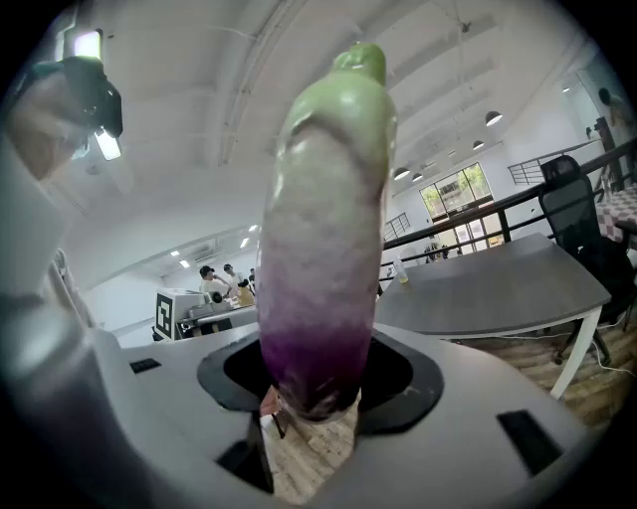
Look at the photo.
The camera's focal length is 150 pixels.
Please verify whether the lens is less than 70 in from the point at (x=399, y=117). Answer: no
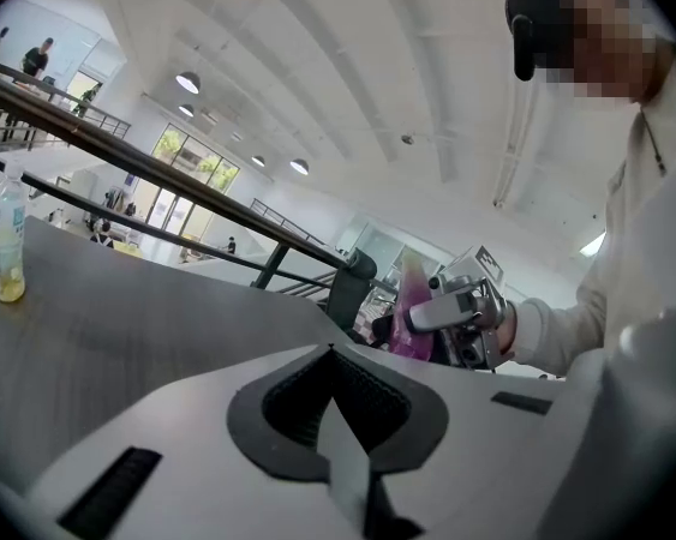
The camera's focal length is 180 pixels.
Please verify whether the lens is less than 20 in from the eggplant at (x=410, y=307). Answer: yes
